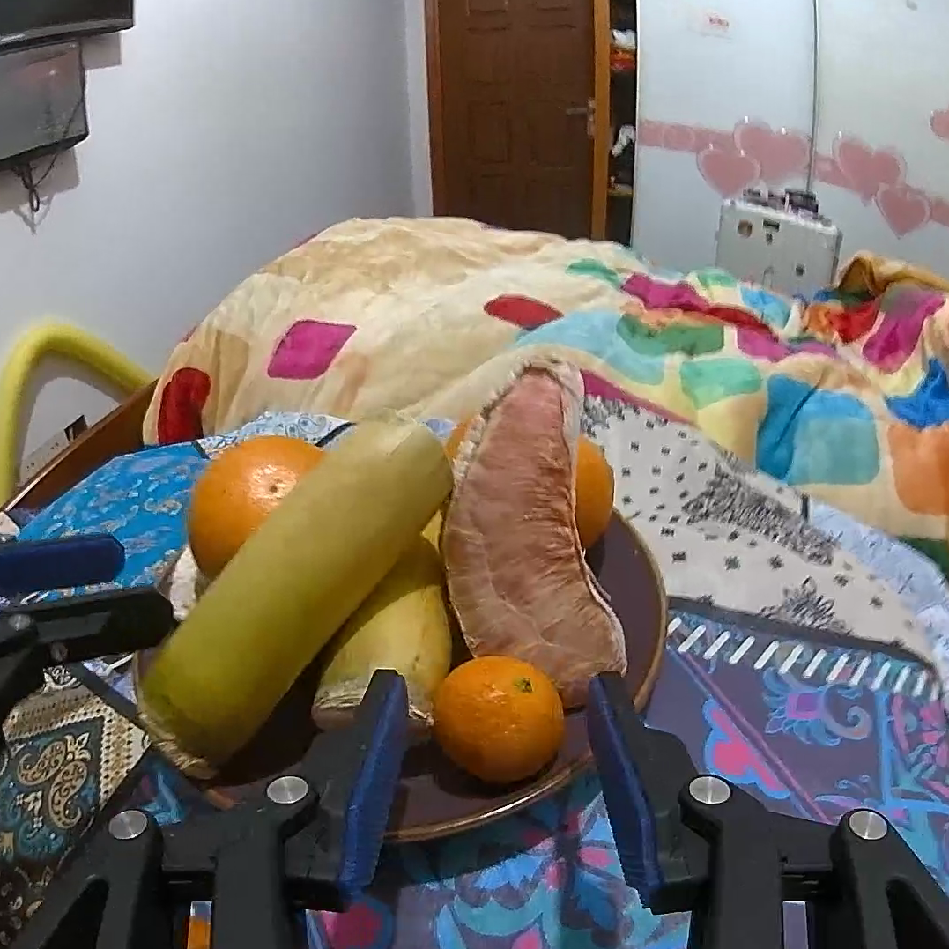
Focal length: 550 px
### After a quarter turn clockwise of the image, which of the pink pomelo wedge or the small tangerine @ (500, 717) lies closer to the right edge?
the pink pomelo wedge

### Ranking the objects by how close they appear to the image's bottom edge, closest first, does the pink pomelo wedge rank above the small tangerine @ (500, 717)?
no

